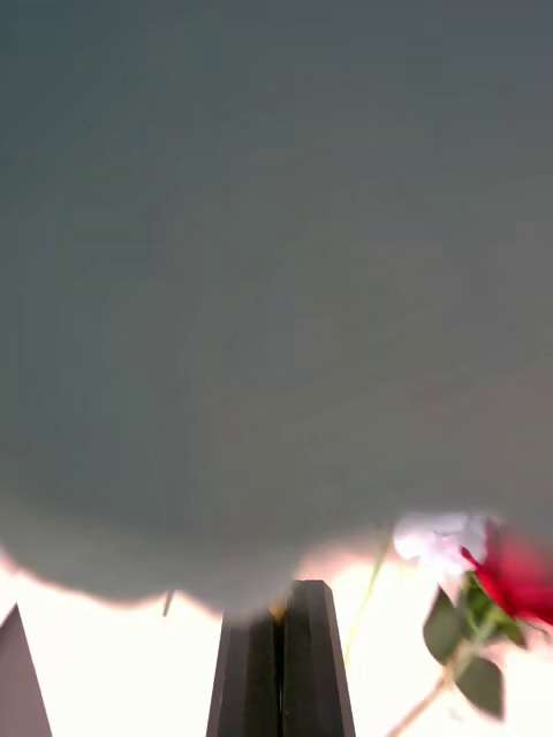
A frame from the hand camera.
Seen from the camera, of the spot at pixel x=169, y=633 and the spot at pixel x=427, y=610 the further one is the spot at pixel x=169, y=633.
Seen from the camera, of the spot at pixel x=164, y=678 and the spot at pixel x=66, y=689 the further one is the spot at pixel x=66, y=689.
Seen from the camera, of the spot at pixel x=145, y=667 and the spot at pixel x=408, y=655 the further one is the spot at pixel x=145, y=667.
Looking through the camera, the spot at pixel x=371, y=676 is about 0.389 m away.
